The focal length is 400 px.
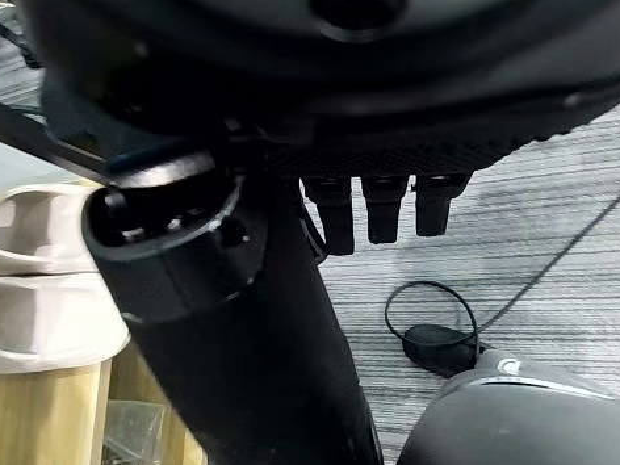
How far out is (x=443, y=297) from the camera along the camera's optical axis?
572mm

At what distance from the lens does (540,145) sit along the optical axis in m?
0.575

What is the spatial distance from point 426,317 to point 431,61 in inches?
22.34

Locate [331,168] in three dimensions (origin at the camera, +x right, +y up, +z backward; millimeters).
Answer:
(4, 12, -74)

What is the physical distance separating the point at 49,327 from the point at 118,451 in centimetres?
24.9

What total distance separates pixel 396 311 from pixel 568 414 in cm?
52.1

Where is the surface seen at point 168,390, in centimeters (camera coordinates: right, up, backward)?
(-2.7, -3.1, -7.6)

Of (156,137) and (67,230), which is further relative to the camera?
(67,230)

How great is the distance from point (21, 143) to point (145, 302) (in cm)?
37.6

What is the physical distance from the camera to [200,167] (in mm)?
67

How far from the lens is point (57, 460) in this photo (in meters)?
0.389

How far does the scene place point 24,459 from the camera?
40.8 centimetres

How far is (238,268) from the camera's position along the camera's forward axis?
0.066 meters

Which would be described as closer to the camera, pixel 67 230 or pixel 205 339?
pixel 205 339

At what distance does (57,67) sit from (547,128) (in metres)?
0.068

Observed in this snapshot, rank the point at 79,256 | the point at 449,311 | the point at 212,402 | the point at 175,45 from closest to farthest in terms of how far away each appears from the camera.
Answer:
1. the point at 175,45
2. the point at 212,402
3. the point at 79,256
4. the point at 449,311

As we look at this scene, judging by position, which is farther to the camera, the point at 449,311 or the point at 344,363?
the point at 449,311

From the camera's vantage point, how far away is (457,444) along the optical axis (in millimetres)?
87

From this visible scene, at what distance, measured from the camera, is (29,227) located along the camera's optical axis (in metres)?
0.432

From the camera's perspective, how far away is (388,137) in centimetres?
6.1

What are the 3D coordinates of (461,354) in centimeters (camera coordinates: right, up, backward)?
(22.1, -17.5, -54.0)

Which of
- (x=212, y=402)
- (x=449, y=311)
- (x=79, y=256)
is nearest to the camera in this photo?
(x=212, y=402)

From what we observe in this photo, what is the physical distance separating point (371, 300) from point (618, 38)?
0.583 meters
